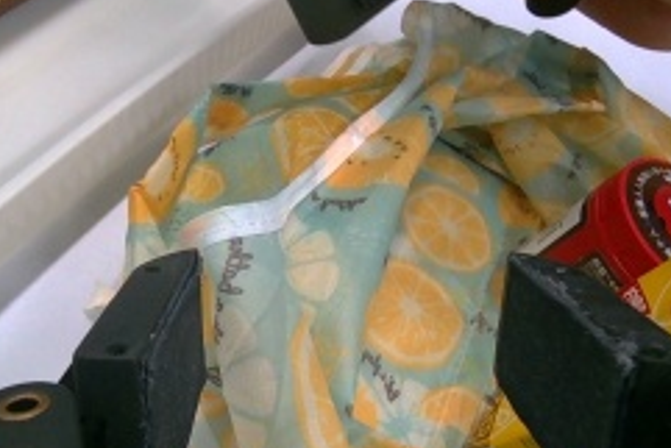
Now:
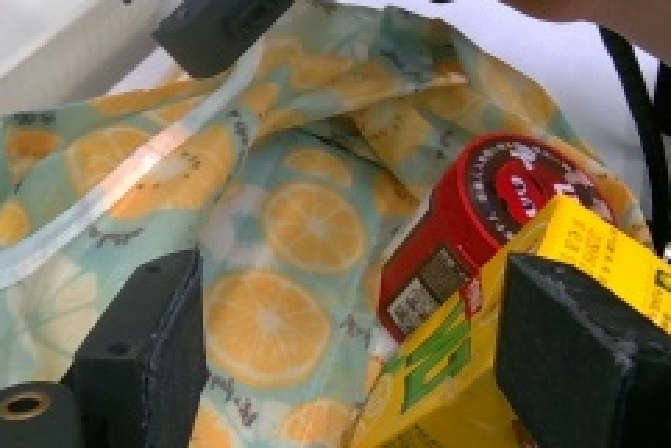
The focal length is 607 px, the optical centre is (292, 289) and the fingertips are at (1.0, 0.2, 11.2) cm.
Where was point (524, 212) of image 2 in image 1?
out of view
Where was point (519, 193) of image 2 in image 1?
out of view
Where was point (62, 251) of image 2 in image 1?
[294, 209]
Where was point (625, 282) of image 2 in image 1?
out of view
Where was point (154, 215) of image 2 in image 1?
[374, 187]
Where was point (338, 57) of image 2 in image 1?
[491, 71]
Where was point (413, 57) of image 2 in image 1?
[551, 81]
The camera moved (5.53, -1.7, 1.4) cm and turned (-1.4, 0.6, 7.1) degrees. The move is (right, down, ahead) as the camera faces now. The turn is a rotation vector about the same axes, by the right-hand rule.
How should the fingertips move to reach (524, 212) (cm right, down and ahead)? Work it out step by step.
Match in image 1: out of view, so can't triangulate
Estimated depth ~ 20.2 cm
Right of the camera = (x - centre x) * depth / focal length = (524 - 292) * 20.2 / 607 = 7.7 cm
Down from the camera = (y - centre y) * depth / focal length = (212 - 289) * 20.2 / 607 = -2.6 cm
From the fingertips = (right, down, depth) - fingertips = (7.7, -2.6, 20.2) - (1.0, 0.2, 11.2) = (6.7, -2.8, 9.0) cm
Would the fingertips close on that exact spot? no
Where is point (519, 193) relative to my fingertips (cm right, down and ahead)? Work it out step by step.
Match in image 1: out of view, so can't triangulate
Estimated depth ~ 20.5 cm
Right of the camera = (x - centre x) * depth / focal length = (519 - 292) * 20.5 / 607 = 7.7 cm
Down from the camera = (y - centre y) * depth / focal length = (193 - 289) * 20.5 / 607 = -3.2 cm
From the fingertips = (right, down, depth) - fingertips = (7.7, -3.2, 20.5) - (1.0, 0.2, 11.2) = (6.7, -3.4, 9.3) cm
Would the fingertips close on that exact spot? no
